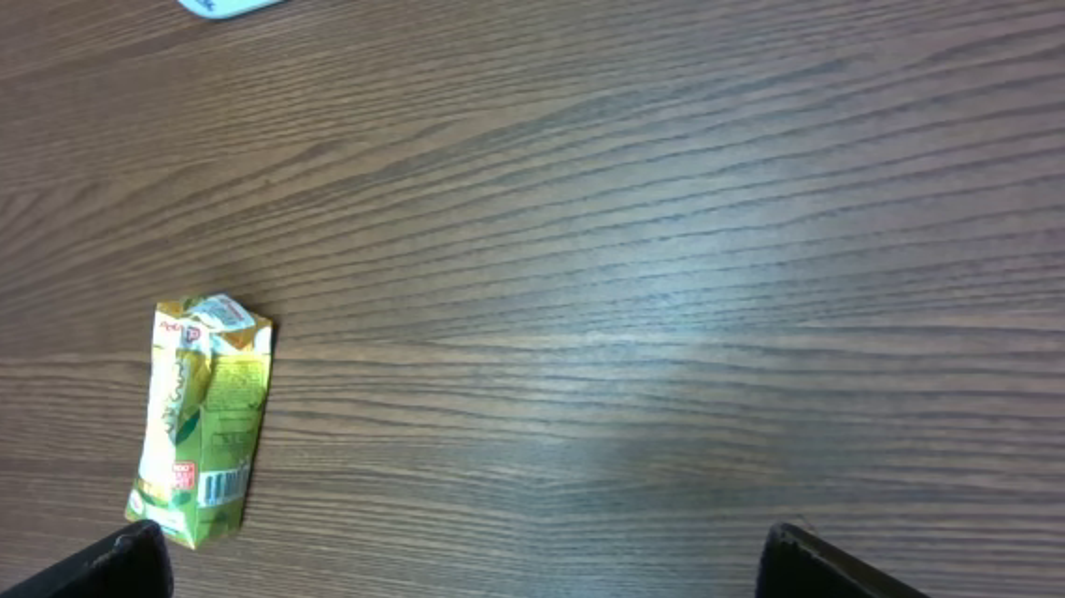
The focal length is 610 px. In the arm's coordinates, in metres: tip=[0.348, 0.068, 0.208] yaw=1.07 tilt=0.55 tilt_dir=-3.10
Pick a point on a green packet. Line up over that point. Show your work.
Green packet: pixel (212, 337)
Spot straight below the gripper: (595, 418)
Offset right in the image: about -0.203 m
Offset up in the image: about 0.040 m
Image right, in the arm's axes = (cos(yaw), sin(yaw)) = (cos(1.07), sin(1.07)) = (0.480, 0.877)
Image up, in the arm's axes = (-sin(yaw), cos(yaw)) = (-0.877, 0.480)
Move = offset right * image right + offset up * image up = -0.203 * (0.480, 0.877) + 0.040 * (-0.877, 0.480) = (-0.133, -0.159) m
Goal = tip + move = (0.348, 0.068) + (-0.133, -0.159) = (0.215, -0.091) m
Distance to move = sqrt((-0.133)^2 + (-0.159)^2) = 0.207 m
Already lined up (within 0.02 m)? 0.207 >= 0.02, so no
